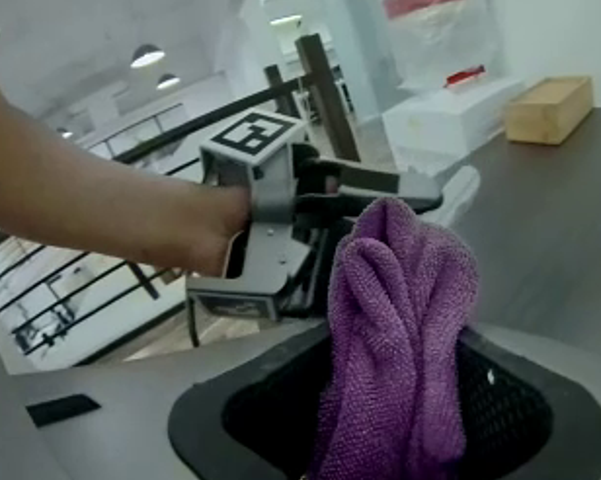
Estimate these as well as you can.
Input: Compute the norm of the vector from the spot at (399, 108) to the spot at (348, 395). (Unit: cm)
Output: Approximately 73 centimetres.
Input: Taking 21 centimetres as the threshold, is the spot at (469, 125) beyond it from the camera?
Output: Yes.
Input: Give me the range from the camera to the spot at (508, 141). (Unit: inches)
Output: Approximately 18 inches.
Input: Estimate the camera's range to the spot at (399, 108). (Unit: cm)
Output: Approximately 67 centimetres.
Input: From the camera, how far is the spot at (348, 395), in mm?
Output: Approximately 92 millimetres.
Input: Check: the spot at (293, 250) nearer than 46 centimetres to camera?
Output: Yes.
